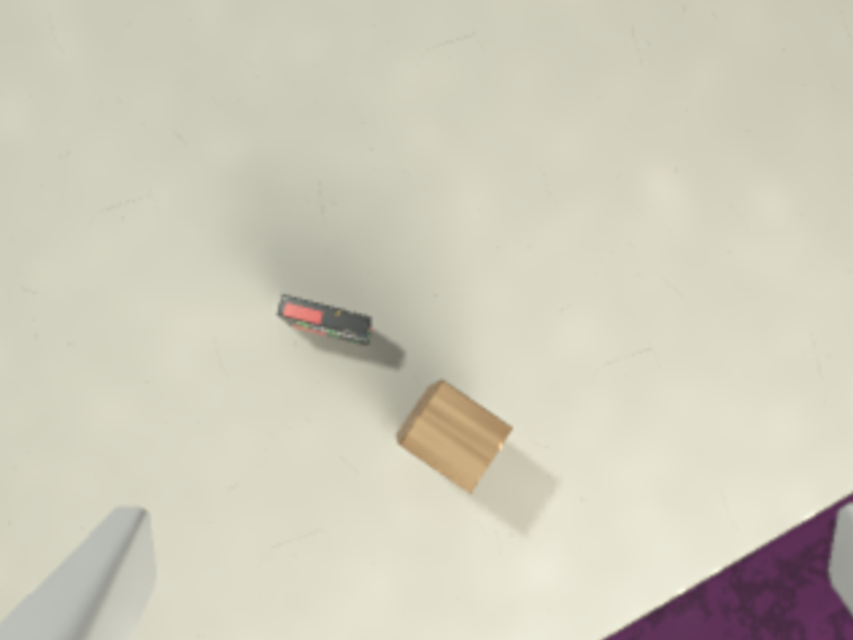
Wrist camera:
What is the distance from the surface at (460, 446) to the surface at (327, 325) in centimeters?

9

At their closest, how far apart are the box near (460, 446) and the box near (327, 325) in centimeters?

3

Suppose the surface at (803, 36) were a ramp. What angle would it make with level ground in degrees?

0

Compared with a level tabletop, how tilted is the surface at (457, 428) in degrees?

0

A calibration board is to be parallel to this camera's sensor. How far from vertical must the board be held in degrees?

84

